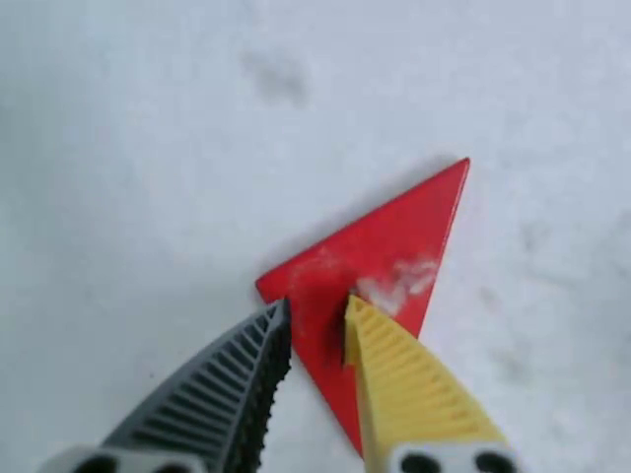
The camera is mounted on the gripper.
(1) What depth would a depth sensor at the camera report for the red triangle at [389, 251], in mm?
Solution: ~124 millimetres
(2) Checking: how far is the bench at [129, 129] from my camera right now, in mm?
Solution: ~126 millimetres
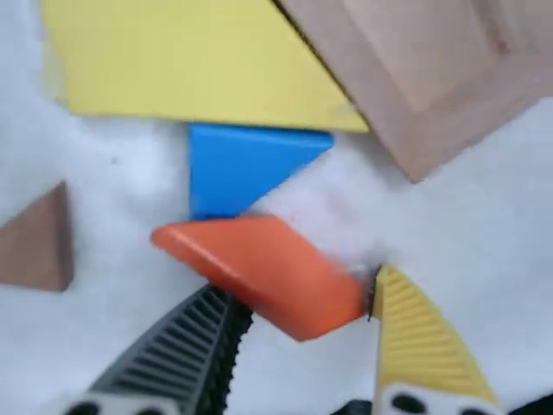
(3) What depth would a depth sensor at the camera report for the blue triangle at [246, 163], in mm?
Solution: ~95 millimetres
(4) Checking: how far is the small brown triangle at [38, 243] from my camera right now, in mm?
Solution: ~105 millimetres
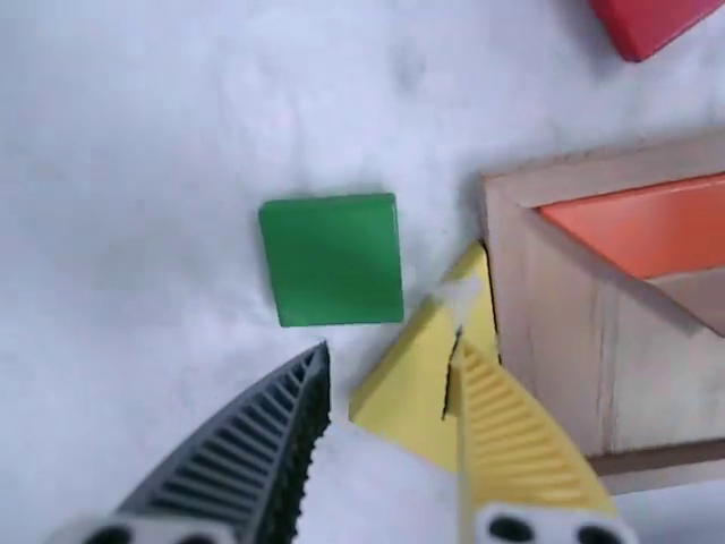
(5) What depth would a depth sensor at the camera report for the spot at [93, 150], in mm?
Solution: ~134 millimetres
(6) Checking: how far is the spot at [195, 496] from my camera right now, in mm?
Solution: ~82 millimetres
